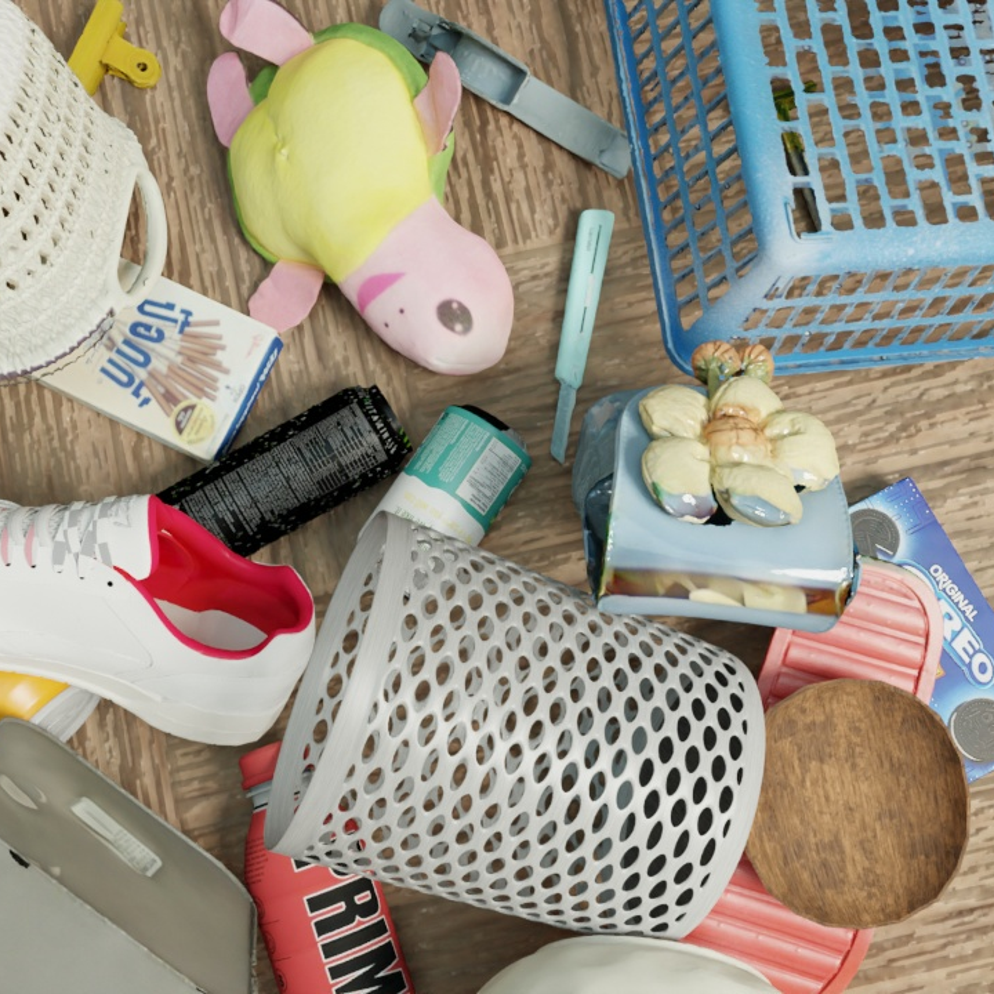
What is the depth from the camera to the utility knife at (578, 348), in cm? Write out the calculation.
Edges: (597, 209), (559, 462)
Actual span across the view ≈ 14.1 cm
Span in pixels = √((597 - 559)² + (462 - 209)²) = 256 px
Focal length ≈ 1270 px
Distance from the camera = focal length × actual span / span in pixels = 1270 × 14.1 / 256 = 69.9 cm
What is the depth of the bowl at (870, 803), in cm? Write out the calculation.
Edges: (856, 679), (856, 928)
Actual span across the view ≈ 11.5 cm
Span in pixels = 928 - 679 = 249 px
Distance from the camera = focal length × actual span / span in pixels = 1270 × 11.5 / 249 = 58.7 cm
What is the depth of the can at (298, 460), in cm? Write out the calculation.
Edges: (200, 524), (396, 414)
Actual span across the view ≈ 11.8 cm
Span in pixels = √((396 - 200)² + (524 - 414)²) = 225 px
Distance from the camera = focal length × actual span / span in pixels = 1270 × 11.8 / 225 = 66.6 cm
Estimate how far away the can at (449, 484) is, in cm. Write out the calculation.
Edges: (369, 525), (528, 453)
Actual span across the view ≈ 9.1 cm
Span in pixels = √((528 - 369)² + (525 - 453)²) = 175 px
Distance from the camera = focal length × actual span / span in pixels = 1270 × 9.1 / 175 = 66.0 cm
